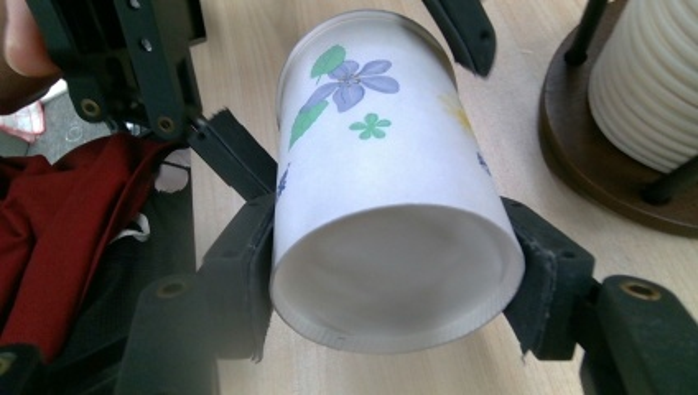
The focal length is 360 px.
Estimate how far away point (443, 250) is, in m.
0.06
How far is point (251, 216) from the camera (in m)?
0.08
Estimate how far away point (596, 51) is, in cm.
14.9
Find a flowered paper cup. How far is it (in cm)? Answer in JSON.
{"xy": [387, 190], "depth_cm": 5.6}
